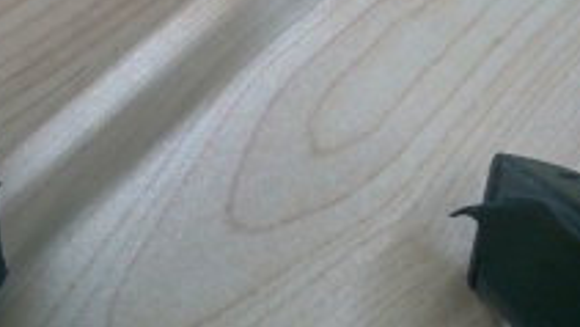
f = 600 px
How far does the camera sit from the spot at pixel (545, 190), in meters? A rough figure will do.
0.08

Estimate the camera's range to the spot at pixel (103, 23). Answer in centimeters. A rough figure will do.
12

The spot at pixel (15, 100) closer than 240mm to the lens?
yes

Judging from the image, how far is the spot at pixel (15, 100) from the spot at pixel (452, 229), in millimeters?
83

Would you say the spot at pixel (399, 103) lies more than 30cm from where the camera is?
no

